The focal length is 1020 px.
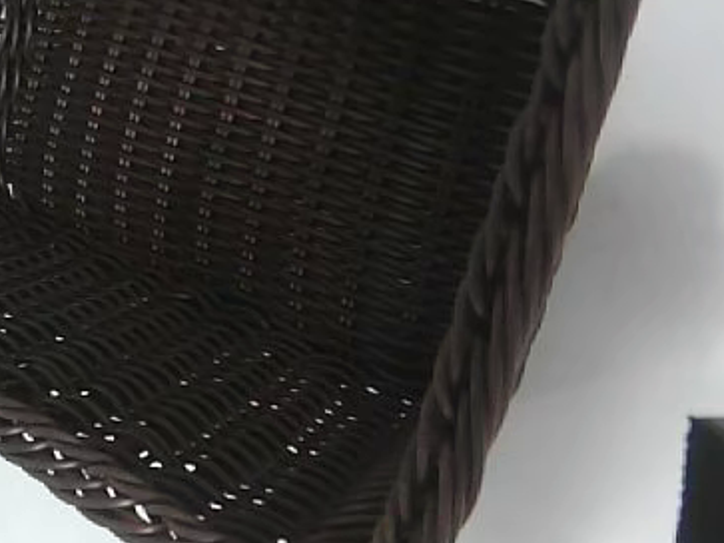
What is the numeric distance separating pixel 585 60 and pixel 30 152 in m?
0.258

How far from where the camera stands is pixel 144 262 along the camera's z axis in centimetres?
35.4

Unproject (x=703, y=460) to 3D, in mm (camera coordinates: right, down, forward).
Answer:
(38, 21, 117)

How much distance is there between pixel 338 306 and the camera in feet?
1.056

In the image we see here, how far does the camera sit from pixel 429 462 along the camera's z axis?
0.631 ft

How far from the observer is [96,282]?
0.343 meters

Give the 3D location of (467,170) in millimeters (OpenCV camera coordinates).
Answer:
(31, -30, 304)

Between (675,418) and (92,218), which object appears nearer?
(675,418)

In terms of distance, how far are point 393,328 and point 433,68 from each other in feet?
0.262

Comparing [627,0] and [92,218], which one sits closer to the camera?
[627,0]

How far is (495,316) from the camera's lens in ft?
0.611

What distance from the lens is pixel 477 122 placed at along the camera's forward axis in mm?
303

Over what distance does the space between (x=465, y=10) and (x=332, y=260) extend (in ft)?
0.283

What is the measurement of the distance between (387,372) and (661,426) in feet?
0.261

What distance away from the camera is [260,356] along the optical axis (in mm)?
319

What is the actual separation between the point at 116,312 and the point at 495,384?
17.1 cm

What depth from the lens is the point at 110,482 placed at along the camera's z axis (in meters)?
0.244

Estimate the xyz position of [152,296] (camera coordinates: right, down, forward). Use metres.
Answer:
(-0.070, 0.008, 0.340)

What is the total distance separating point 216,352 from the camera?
0.315 m

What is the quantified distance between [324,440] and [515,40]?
0.127 meters

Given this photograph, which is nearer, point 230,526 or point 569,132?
point 569,132

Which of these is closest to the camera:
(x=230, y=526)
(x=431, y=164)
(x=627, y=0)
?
(x=627, y=0)

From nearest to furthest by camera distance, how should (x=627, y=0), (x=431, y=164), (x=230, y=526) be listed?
(x=627, y=0), (x=230, y=526), (x=431, y=164)
